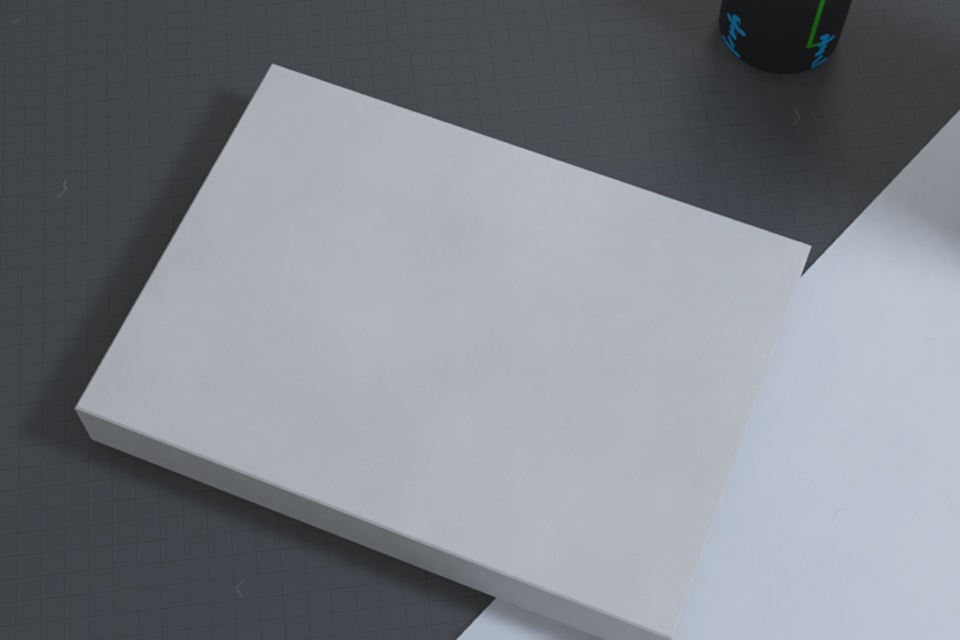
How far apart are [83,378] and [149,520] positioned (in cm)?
6.6

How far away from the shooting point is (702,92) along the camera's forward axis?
2.209 feet

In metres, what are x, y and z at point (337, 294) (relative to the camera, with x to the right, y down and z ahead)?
(-0.054, -0.010, 0.591)

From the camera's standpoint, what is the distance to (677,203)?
61.0 centimetres

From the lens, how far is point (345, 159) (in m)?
0.619

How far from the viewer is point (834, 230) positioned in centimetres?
64.2

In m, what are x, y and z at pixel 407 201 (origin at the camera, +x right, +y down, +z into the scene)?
(-0.028, -0.046, 0.610)

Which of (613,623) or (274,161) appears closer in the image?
(613,623)

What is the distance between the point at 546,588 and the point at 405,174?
0.577ft

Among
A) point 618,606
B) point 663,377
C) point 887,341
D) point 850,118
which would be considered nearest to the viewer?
point 618,606

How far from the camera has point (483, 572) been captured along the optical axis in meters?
0.548

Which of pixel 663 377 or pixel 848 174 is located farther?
pixel 848 174

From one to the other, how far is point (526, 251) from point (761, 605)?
0.517 ft

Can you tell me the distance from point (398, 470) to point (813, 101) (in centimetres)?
25.3

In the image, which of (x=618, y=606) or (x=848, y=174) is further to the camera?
(x=848, y=174)

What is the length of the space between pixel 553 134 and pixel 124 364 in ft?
0.676

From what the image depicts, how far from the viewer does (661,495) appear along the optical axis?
0.554 meters

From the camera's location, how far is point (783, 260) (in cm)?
59.8

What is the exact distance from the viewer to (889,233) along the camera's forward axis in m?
0.639

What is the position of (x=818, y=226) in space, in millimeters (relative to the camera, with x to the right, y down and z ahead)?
(139, -38, 643)

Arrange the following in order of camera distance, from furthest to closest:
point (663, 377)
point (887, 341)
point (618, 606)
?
point (887, 341) > point (663, 377) > point (618, 606)

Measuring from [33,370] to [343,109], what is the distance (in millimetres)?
159

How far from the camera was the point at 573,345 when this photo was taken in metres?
0.581
